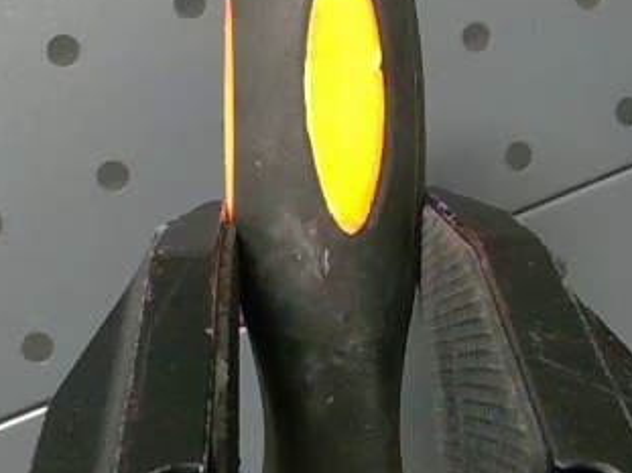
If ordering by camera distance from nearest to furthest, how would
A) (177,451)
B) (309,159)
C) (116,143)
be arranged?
(177,451)
(309,159)
(116,143)

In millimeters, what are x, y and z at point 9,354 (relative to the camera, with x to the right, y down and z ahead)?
(-65, 25, 169)

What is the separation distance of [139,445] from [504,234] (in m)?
0.043

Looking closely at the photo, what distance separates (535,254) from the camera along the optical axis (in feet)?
0.270

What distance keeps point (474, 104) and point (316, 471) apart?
11.0cm

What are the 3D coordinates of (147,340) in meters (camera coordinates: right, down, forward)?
(-0.015, 0.009, 0.072)

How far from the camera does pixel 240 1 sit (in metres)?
0.096

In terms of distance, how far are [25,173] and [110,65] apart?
2.9cm

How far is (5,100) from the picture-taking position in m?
0.160

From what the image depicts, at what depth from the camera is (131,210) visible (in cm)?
16.9

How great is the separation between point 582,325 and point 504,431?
0.040 ft

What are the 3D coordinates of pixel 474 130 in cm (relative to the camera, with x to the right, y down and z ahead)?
(3.5, -2.4, 18.1)

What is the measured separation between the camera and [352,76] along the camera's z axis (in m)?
0.090

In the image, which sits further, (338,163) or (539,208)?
(539,208)

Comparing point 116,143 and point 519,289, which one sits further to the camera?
point 116,143

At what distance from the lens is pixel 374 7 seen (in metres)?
0.091

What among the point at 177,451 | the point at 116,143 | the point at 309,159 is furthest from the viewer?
the point at 116,143

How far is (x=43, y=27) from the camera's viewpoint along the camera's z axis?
0.523 ft

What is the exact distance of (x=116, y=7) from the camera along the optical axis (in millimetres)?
162

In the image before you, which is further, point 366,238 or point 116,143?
point 116,143

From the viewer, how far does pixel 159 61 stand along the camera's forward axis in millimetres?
165

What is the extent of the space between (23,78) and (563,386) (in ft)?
0.429

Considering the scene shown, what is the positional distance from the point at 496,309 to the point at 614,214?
0.418 ft
